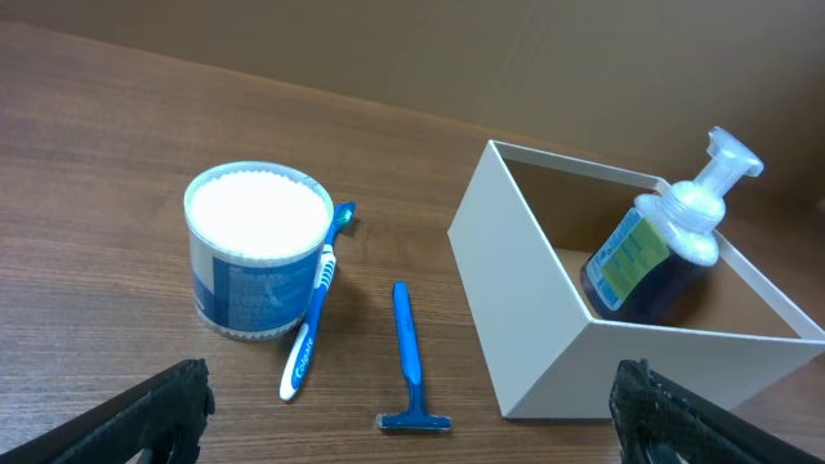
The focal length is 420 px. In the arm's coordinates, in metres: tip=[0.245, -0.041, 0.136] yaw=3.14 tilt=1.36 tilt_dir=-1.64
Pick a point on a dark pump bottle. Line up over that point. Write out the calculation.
Dark pump bottle: at (658, 255)
Spot straight below the gripper: below the picture
Offset right in the picture ≈ 0.215 m
Offset up in the picture ≈ 0.183 m
Picture right, in the arm's axes = (cos(yaw), sin(yaw)) = (cos(3.14), sin(3.14)) = (-1.000, 0.002)
Picture up, in the arm's axes = (-sin(yaw), cos(yaw)) = (-0.002, -1.000)
Move = offset right × picture right + offset up × picture up = 0.215 × (-1.000, 0.002) + 0.183 × (-0.002, -1.000) = (-0.215, -0.183) m
Target = tip + move = (0.245, -0.041) + (-0.215, -0.183) = (0.030, -0.224) m
Distance to move = √((-0.215)² + (-0.183)²) = 0.282 m
Lined up to begin with (within 0.02 m)? 0.282 ≥ 0.02, so no
